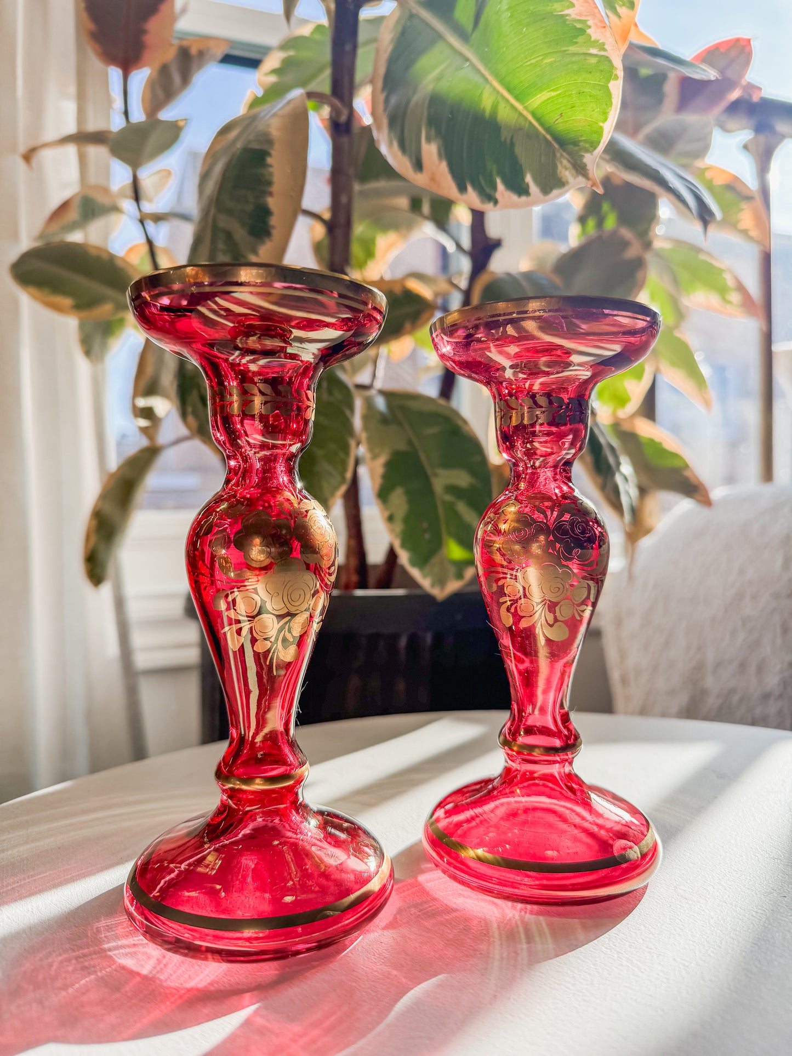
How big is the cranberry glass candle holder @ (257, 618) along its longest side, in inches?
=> 9.1 in
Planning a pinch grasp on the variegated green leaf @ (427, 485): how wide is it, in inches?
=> 2.6 in
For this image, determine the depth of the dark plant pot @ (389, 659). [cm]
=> 66.4 cm
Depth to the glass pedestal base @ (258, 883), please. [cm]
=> 33.7 cm
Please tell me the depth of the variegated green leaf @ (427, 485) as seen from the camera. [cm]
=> 59.6 cm
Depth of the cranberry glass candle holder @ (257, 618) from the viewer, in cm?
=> 34.4 cm
